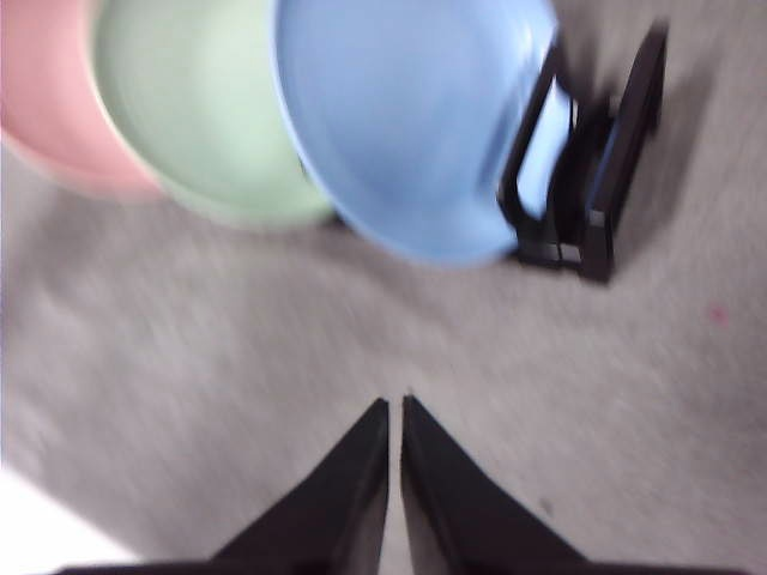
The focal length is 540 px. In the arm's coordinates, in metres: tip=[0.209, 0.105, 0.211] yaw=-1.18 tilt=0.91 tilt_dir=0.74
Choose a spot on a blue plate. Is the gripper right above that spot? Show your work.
Blue plate: at (408, 120)
Where the gripper would land: (536, 498)
Error right in the picture ≈ -0.038 m
Error up in the picture ≈ 0.194 m
Picture right, in the arm's axes = (cos(yaw), sin(yaw)) = (cos(-1.18), sin(-1.18)) = (0.381, -0.925)
Picture up, in the arm's axes = (-sin(yaw), cos(yaw)) = (0.925, 0.381)
Move = error right × picture right + error up × picture up = -0.038 × (0.381, -0.925) + 0.194 × (0.925, 0.381) = (0.165, 0.109) m
Target = tip + move = (0.209, 0.105) + (0.165, 0.109) = (0.374, 0.214) m
Length of the move = √(0.165² + 0.109²) = 0.198 m
Lined up (within 0.02 m)? 0.198 ≥ 0.02, so no
